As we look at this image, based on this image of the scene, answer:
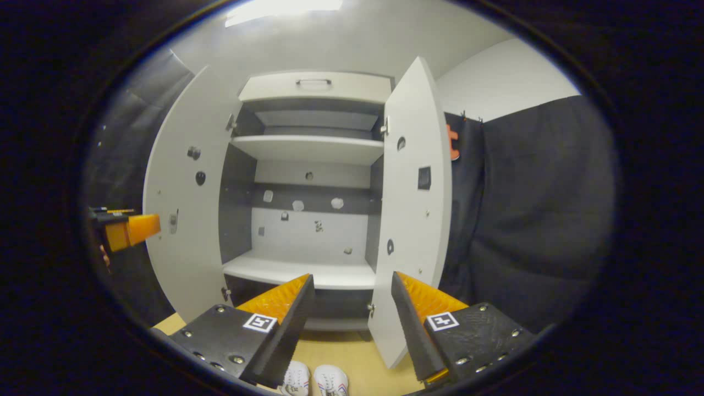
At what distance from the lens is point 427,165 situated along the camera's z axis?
256mm

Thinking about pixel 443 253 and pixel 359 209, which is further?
pixel 359 209

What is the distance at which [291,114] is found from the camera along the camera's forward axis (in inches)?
21.98

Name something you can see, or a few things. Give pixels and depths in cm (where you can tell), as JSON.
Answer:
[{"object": "dark handle", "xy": [329, 81], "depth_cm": 43.7}, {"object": "pale wood floor", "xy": [352, 352]}]

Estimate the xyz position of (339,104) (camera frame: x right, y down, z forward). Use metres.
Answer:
(-0.048, -0.361, 0.497)

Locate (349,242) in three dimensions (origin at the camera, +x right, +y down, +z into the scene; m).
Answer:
(-0.017, 0.193, 0.728)

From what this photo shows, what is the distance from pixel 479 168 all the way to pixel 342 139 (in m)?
0.85

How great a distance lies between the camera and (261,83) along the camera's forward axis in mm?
398

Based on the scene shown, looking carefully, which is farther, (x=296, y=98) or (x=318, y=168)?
(x=318, y=168)

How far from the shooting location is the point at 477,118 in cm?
103.2

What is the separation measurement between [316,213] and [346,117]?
44.6 cm

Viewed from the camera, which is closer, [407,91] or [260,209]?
[407,91]

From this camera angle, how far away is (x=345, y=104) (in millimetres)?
492

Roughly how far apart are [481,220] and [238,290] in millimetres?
1208

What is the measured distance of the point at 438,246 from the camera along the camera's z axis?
21.3 cm

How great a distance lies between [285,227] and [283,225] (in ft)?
0.03

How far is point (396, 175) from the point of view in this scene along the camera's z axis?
15.02 inches

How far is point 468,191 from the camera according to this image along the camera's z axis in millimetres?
828
